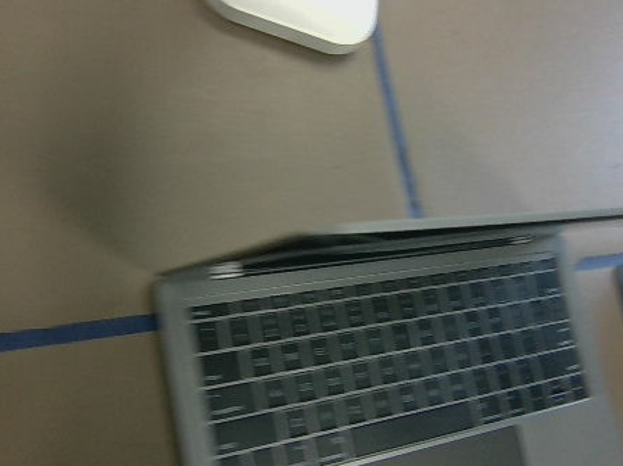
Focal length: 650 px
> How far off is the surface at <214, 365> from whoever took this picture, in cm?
35.4
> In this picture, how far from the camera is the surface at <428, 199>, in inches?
17.8
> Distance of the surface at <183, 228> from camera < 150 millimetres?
no
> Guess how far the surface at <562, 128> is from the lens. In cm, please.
52.6
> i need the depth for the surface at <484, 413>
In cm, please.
42.5
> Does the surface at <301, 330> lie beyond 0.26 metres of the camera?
yes
